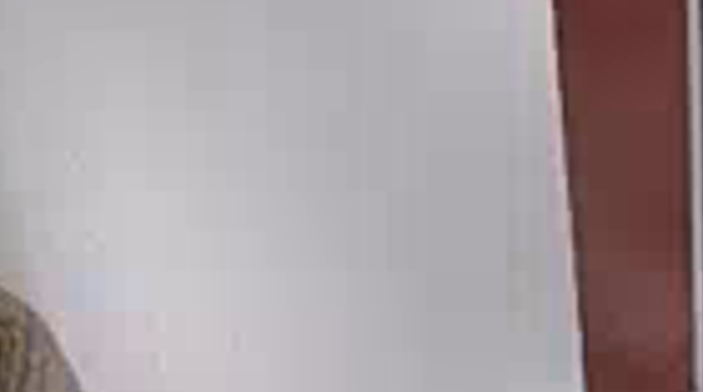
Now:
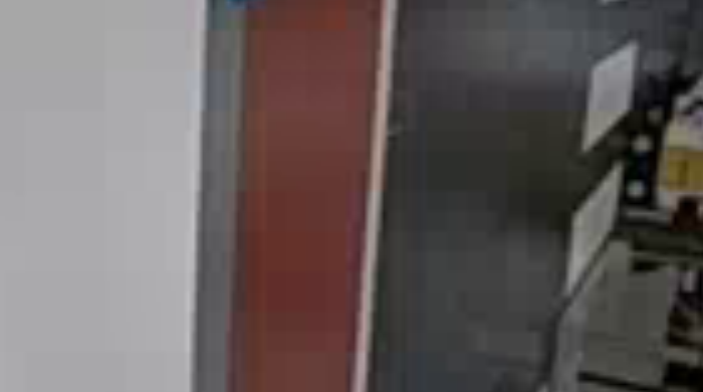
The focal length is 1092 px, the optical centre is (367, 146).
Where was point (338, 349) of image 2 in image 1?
[666, 58]
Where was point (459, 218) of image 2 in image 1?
out of view
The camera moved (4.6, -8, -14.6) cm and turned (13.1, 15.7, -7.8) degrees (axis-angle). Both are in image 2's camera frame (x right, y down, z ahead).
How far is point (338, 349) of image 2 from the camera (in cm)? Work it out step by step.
Same point in image 1: (666, 58)
Lens distortion: small
Without the rotation = (666, 58) rotated by (-13.1, -15.7, 7.8) degrees = (353, 329)
Disparity in y = 329 - 349 = -20 px
Pixels from centre = 329 - 146 = 183 px
Depth = (focal length * move down - pixels from centre * move ahead) / disparity = (1092 * (-8) - 183 * (-14.6)) / (-20) = (-8736 - (-2671.8)) / (-20) = -6064.2 / (-20) = 303.2 cm
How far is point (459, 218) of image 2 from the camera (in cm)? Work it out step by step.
Same point in image 1: out of view, so can't triangulate
Depth: about 392.0 cm
